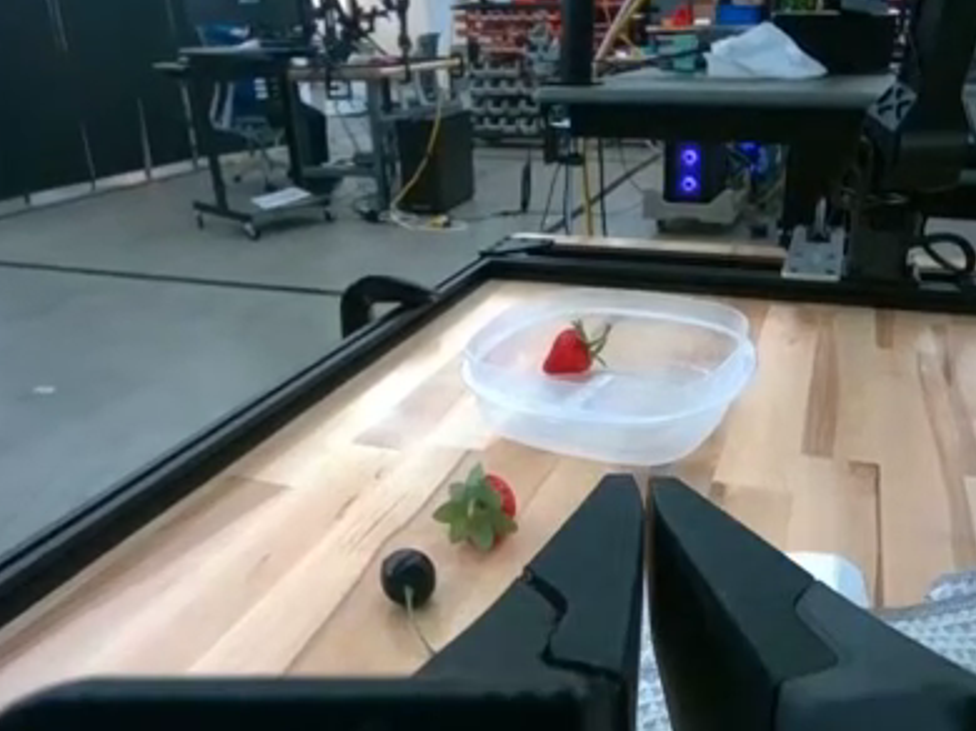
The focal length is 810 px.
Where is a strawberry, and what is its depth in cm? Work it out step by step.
Pixel: (479, 509)
Edge pixels: (451, 533), (510, 486)
Apparent size = sqrt((510 - 451)^2 + (533 - 486)^2) = 75 px
Actual size ≈ 3.7 cm
Depth = focal length * actual size / apparent size = 810 * 3.7 / 75 = 40.0 cm
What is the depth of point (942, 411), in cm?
51.8
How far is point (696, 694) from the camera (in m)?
0.077
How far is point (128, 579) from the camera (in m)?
0.380
